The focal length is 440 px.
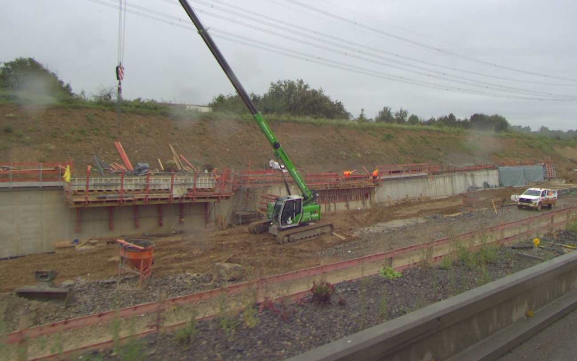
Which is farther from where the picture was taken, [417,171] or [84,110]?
[417,171]

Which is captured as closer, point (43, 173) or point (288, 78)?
point (43, 173)

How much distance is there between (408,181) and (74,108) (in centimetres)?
3579

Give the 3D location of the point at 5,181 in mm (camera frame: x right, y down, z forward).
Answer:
(-16842, 51, 26225)

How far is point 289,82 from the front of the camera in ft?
238

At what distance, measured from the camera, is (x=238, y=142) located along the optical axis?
145ft

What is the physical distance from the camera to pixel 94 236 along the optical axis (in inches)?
1147

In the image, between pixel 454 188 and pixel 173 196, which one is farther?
pixel 454 188

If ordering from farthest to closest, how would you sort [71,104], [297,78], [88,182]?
[297,78] > [71,104] > [88,182]

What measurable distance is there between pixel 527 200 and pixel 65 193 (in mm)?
37743

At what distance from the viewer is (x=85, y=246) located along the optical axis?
91.6 ft

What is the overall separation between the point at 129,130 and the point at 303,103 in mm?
37074

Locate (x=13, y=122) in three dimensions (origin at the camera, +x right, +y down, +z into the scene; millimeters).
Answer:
(-21219, -4254, 33674)

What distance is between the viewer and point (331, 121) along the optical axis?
187 ft

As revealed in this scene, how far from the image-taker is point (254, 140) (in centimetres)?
4555

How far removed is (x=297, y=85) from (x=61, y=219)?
5617 cm

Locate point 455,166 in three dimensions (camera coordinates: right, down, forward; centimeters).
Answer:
(2352, -199, 6233)

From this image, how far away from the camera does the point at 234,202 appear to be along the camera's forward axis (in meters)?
36.3

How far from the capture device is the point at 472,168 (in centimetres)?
6151

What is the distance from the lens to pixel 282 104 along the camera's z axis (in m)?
64.4

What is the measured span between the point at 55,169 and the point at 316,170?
81.7 ft

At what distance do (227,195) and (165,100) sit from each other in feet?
58.2

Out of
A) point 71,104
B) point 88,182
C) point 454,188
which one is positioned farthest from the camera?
point 454,188
